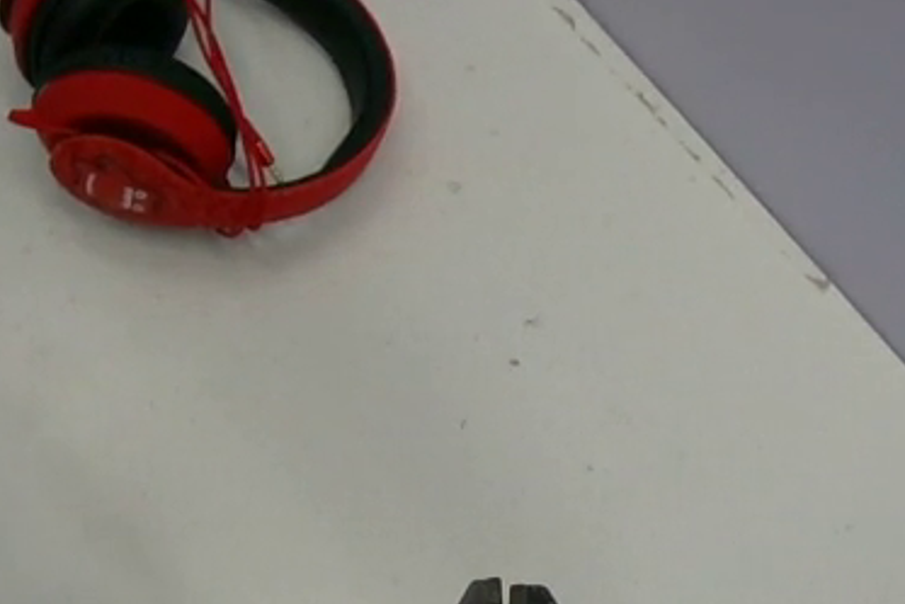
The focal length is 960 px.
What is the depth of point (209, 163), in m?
0.439
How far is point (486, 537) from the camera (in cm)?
48.8
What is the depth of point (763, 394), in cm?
56.5
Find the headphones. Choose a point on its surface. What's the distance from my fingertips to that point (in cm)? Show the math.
Where the fingertips would meet: at (501, 596), depth ≈ 14.9 cm
Headphones: at (139, 134), depth ≈ 41.5 cm
Ahead = object depth - fingertip depth = 41.5 - 14.9 = 26.6 cm
Right of the fingertips ≈ -16.2 cm
Down from the fingertips ≈ -15.9 cm
Total distance = sqrt(ahead^2 + right^2 + down^2) = sqrt(26.6^2 + (-16.2)^2 + (-15.9)^2) = 35.0 cm
